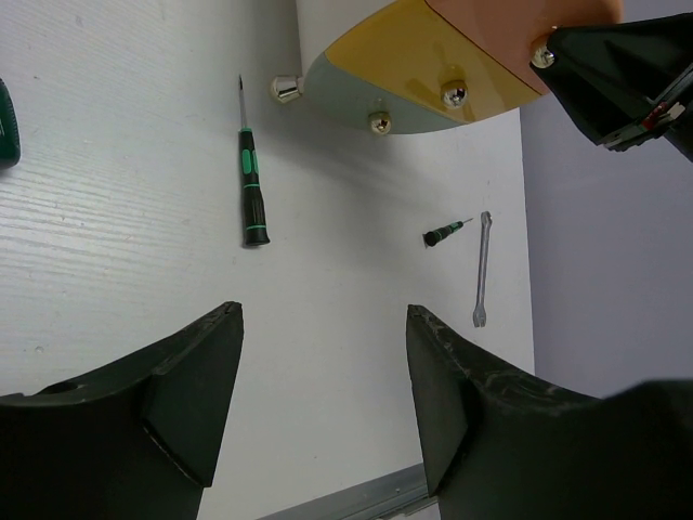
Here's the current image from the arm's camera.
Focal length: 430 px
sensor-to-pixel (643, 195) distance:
746 mm
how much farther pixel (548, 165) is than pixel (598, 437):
824 mm
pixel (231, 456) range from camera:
323 mm
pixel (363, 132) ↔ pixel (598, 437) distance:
467 mm
